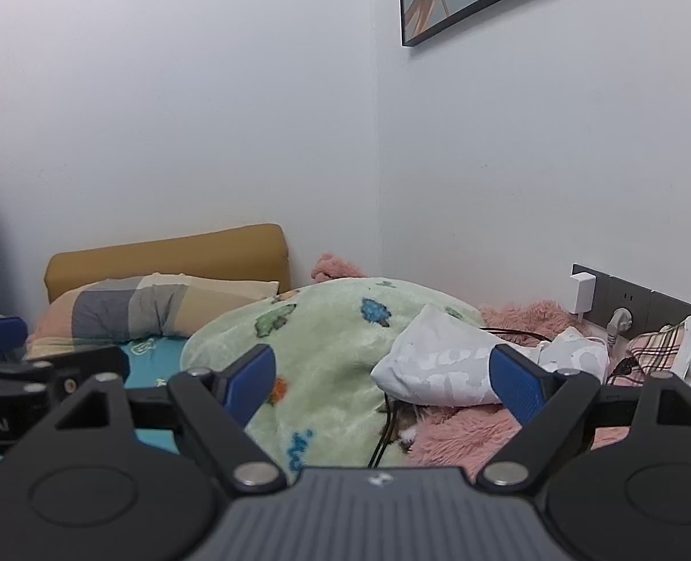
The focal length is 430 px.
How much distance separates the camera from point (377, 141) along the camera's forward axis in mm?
1359

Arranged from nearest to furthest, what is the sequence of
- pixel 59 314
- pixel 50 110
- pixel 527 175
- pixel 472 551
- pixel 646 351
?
pixel 472 551
pixel 646 351
pixel 527 175
pixel 59 314
pixel 50 110

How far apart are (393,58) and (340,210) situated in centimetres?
52.9

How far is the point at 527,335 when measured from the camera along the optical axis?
0.63 m

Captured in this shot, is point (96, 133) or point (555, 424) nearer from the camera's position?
point (555, 424)

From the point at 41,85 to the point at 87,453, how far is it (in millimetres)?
1587

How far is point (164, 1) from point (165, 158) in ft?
1.77

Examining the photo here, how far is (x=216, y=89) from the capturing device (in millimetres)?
1210

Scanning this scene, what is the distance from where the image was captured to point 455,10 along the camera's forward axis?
0.78 meters

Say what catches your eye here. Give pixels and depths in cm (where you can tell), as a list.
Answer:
- pink fluffy blanket [468, 428]: 41.0 cm
- plaid cloth [660, 345]: 36.6 cm
- dark cable [381, 433]
- wall sockets [634, 310]: 48.8 cm

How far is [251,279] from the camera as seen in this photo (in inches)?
51.37

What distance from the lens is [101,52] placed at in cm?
109.0

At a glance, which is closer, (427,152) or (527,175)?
(527,175)

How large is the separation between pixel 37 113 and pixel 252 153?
815 mm

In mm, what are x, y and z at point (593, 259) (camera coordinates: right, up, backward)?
(386, 29, -584)

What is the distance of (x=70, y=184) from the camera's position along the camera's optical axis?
1.19 meters

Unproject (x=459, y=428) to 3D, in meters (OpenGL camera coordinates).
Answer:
(0.117, -0.157, -0.415)

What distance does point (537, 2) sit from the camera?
583 millimetres
